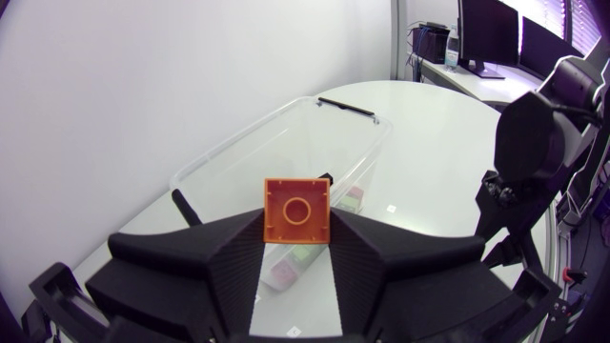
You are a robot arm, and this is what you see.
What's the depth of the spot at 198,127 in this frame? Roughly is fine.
Depth: 21 inches.

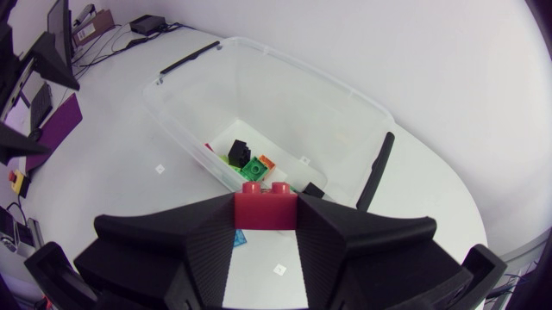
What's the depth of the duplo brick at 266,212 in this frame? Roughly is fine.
Depth: 4 inches.

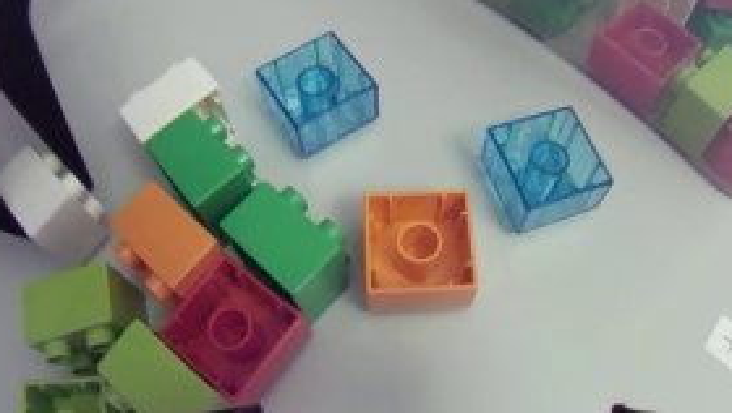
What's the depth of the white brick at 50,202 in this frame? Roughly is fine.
Depth: 7 inches.

